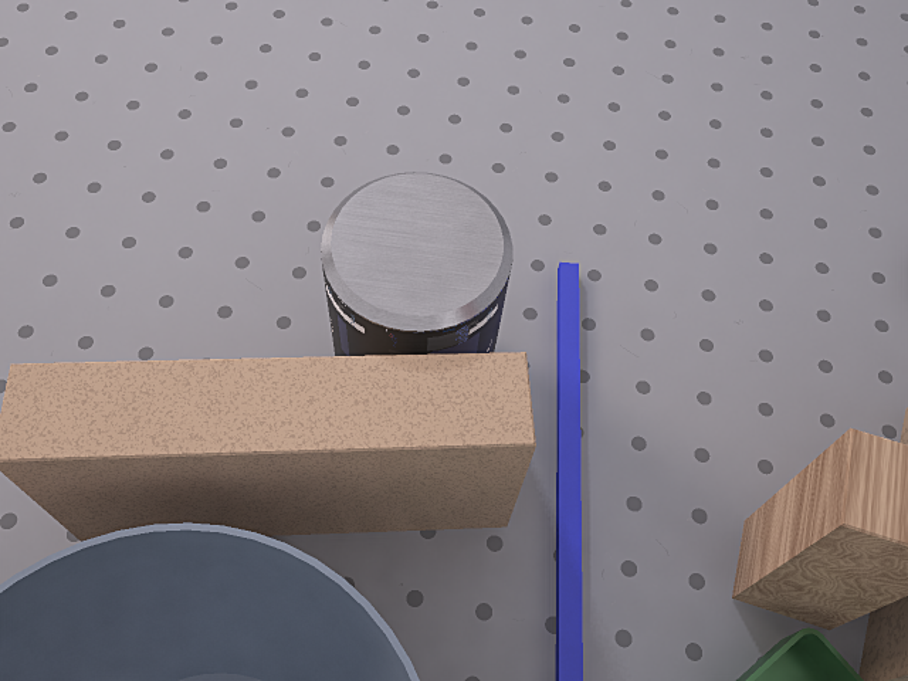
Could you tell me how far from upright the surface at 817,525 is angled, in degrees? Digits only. 0
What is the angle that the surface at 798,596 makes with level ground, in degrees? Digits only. 90
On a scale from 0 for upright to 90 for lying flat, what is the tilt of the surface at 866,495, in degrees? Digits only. 90
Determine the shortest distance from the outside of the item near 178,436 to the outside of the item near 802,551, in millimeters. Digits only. 103
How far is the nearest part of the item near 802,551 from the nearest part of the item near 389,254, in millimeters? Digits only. 133
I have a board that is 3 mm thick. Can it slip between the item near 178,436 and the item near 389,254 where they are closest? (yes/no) yes
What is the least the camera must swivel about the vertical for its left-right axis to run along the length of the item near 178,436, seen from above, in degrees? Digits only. 3
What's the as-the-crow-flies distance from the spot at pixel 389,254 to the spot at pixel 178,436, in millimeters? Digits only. 101
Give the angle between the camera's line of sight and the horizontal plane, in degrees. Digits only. 61
